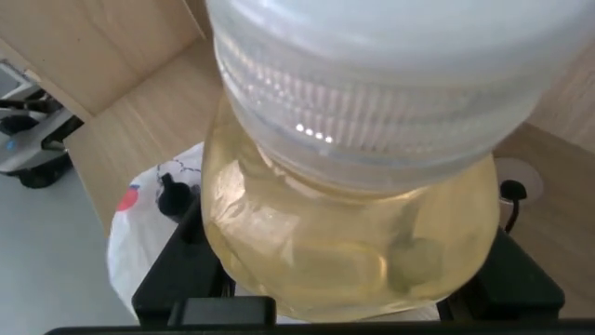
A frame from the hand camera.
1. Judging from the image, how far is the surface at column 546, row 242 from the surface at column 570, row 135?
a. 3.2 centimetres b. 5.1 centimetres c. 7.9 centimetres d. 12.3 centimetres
d
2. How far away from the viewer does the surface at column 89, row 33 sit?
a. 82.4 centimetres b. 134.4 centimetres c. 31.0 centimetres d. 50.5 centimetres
d
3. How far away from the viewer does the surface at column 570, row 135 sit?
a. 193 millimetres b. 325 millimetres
b
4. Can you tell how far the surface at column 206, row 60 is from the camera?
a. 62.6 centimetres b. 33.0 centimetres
a
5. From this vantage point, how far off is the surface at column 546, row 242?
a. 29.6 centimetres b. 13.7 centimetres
a
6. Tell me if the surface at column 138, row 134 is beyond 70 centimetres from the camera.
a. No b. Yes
a
